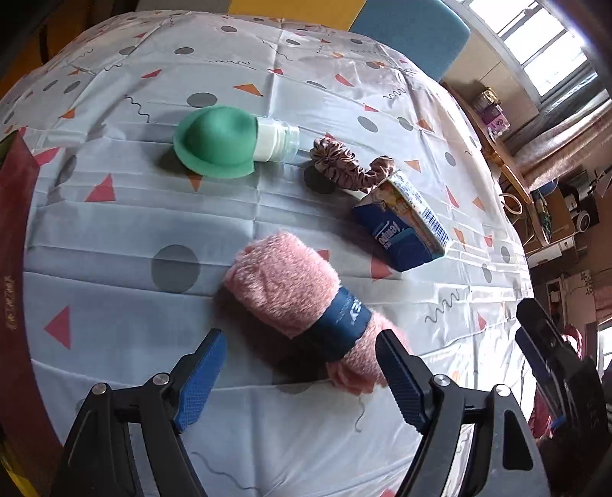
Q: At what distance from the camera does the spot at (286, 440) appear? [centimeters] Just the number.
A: 12.1
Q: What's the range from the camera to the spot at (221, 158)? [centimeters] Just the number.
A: 13.9
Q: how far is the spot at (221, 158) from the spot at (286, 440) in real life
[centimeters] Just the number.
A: 19.0
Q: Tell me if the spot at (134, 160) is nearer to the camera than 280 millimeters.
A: Yes
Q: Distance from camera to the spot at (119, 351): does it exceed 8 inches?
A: No
